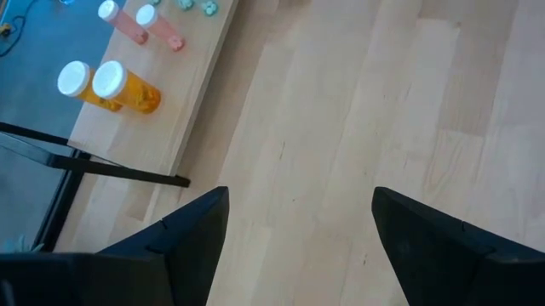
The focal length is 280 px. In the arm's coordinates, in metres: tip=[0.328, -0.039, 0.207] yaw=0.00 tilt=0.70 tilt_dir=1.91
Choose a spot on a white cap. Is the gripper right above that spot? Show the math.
White cap: at (111, 75)
Going straight down, the gripper lands at: (337, 227)
Gap right in the image ~ -0.231 m
Gap up in the image ~ 0.166 m
Image right, in the arm's axes = (cos(yaw), sin(yaw)) = (cos(0.00), sin(0.00)) = (1.000, 0.000)
Image up, in the arm's axes = (-sin(yaw), cos(yaw)) = (0.000, 1.000)
Move = gap right * image right + gap up * image up = -0.231 * (1.000, 0.000) + 0.166 * (0.000, 1.000) = (-0.231, 0.166) m
Goal = tip + move = (0.328, -0.039) + (-0.231, 0.166) = (0.097, 0.127) m
Distance to move = sqrt((-0.231)**2 + 0.166**2) = 0.284 m
Lined up (within 0.02 m)? 0.284 >= 0.02, so no
